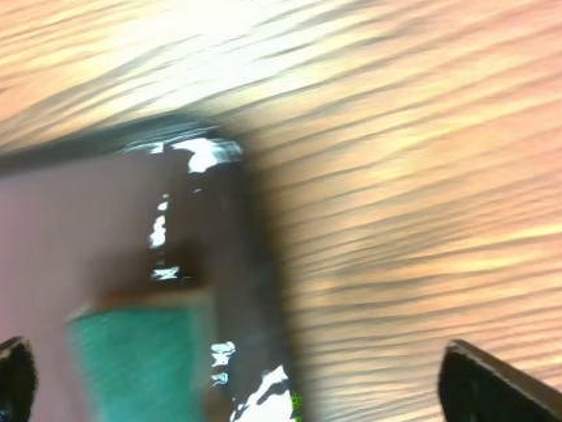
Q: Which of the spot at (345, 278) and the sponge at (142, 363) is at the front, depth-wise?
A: sponge at (142, 363)
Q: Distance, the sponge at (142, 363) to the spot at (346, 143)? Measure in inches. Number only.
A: 5.1
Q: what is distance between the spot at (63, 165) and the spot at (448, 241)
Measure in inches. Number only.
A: 7.1
